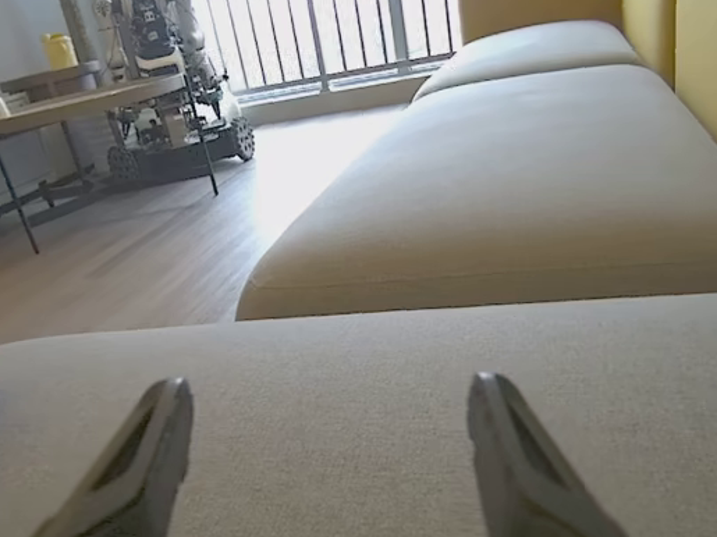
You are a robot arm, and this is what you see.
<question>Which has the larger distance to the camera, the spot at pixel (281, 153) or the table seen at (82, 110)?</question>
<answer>The spot at pixel (281, 153) is further.</answer>
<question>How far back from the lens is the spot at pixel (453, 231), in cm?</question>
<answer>Estimated at 73.0 centimetres.</answer>
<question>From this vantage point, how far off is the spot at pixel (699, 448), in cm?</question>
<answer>I'd estimate 30.7 centimetres.</answer>
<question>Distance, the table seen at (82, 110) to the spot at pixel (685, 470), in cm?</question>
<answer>I'd say 237.8 centimetres.</answer>
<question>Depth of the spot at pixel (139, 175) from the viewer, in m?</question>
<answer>About 3.211 metres from the camera.</answer>
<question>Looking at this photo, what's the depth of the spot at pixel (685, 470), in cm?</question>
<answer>Estimated at 29.5 centimetres.</answer>
